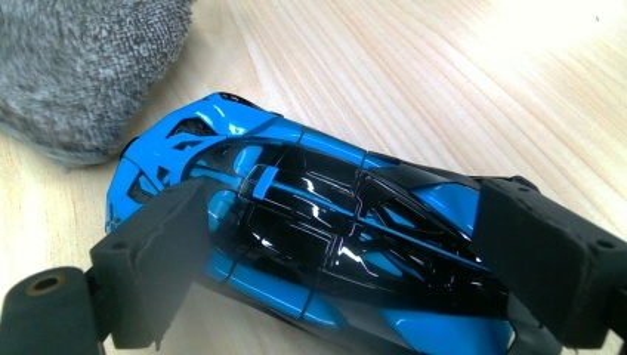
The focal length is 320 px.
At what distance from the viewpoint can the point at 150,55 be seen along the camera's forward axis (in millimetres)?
129

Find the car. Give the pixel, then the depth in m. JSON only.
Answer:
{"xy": [318, 222], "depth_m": 0.099}

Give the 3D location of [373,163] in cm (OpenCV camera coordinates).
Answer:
(2.1, -0.5, 11.2)

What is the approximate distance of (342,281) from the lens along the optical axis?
0.09 meters

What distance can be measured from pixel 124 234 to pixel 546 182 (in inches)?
6.34

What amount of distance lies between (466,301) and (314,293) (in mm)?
41

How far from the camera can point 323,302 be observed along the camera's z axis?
9.3 cm

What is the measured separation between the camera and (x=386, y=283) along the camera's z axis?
0.09 metres

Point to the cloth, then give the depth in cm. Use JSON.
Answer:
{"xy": [73, 67], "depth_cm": 12.2}

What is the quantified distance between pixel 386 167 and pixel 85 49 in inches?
4.79

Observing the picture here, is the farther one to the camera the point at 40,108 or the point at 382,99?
the point at 382,99

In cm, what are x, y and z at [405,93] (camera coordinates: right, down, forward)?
(4.7, -4.2, 16.3)

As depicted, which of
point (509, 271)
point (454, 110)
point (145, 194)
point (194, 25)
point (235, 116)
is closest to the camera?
point (509, 271)

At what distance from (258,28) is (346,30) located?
0.05m

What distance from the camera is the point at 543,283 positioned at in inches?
2.51

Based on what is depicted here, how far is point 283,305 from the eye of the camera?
0.306ft

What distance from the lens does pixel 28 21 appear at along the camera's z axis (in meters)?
0.12

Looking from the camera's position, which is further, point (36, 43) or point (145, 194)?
point (36, 43)

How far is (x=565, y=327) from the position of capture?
0.06 metres
